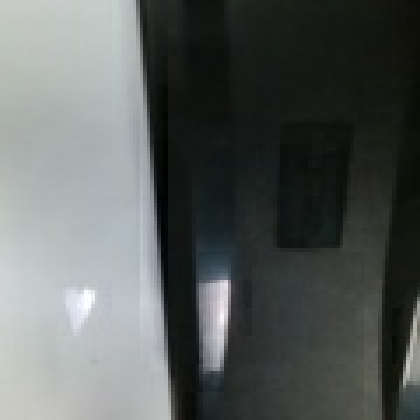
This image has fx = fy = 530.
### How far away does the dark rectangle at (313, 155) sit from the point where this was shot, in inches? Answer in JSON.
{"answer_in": 3.0}

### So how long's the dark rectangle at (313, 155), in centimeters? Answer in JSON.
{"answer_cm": 2.0}

